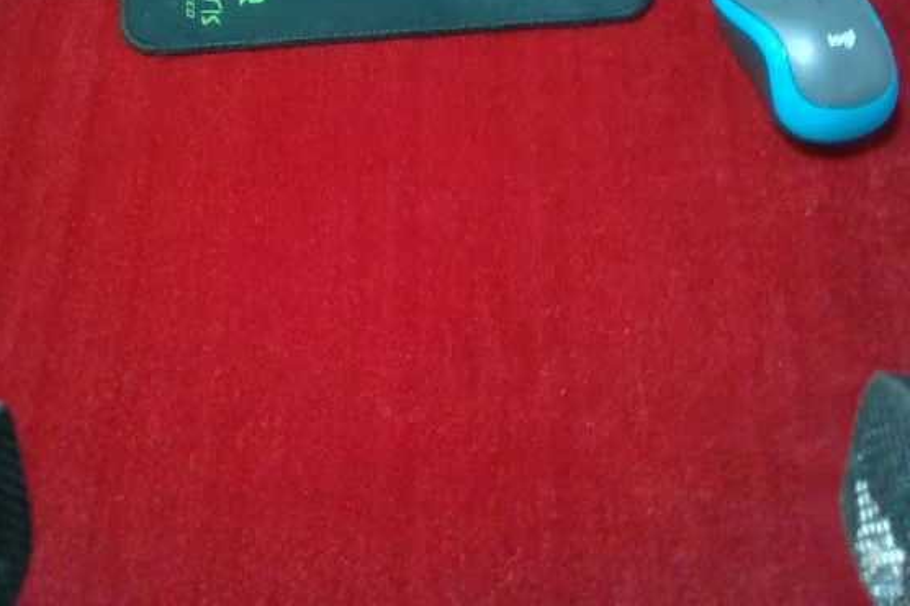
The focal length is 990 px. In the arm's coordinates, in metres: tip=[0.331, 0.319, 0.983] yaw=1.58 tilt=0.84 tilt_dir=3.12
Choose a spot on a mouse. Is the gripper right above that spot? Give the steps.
Mouse: at (802, 28)
Where the gripper would land: (382, 605)
Gap right in the picture ≈ 0.169 m
Gap up in the picture ≈ 0.214 m
Picture right, in the arm's axes = (cos(yaw), sin(yaw)) = (cos(1.58), sin(1.58)) = (-0.009, 1.000)
Picture up, in the arm's axes = (-sin(yaw), cos(yaw)) = (-1.000, -0.009)
Move = gap right × picture right + gap up × picture up = 0.169 × (-0.009, 1.000) + 0.214 × (-1.000, -0.009) = (-0.216, 0.167) m
Goal = tip + move = (0.331, 0.319) + (-0.216, 0.167) = (0.115, 0.486) m
Length of the move = √((-0.216)² + 0.167²) = 0.273 m
Lined up (within 0.02 m)? 0.273 ≥ 0.02, so no
